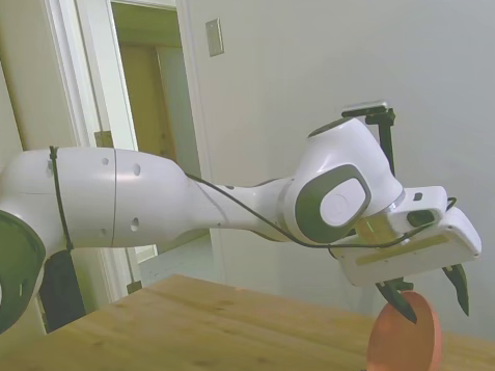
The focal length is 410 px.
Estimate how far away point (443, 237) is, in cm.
54.8
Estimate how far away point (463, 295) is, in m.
0.586
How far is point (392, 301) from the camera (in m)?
0.650
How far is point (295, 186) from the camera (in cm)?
51.0
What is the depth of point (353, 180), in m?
0.504
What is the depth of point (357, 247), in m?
0.616
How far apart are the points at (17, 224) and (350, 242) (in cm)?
45.6
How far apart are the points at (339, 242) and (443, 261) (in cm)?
14.8
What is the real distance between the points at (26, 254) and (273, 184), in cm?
33.8
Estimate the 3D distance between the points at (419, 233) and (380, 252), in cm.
7.3
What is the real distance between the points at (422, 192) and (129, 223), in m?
0.393
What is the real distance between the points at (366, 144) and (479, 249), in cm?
20.2
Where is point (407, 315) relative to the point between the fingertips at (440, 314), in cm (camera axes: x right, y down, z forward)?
-4.5, 0.5, 1.7
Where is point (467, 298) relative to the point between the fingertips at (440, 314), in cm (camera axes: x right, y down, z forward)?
1.4, -3.3, -4.9
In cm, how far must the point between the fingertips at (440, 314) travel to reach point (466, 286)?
6.9
